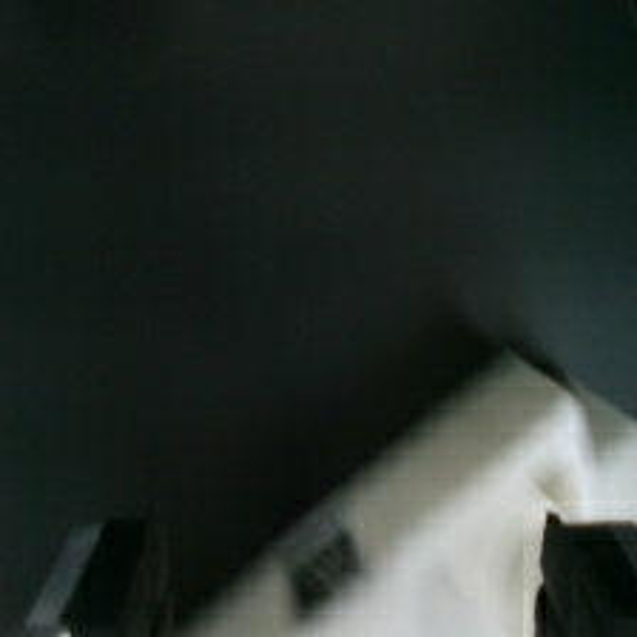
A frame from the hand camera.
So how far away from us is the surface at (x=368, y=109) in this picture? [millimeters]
145
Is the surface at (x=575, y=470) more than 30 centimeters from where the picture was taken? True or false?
False
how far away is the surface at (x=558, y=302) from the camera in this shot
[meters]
0.164
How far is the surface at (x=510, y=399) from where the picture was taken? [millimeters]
153
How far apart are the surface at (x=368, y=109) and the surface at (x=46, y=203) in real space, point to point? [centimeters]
9.9
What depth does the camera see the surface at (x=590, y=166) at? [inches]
6.3
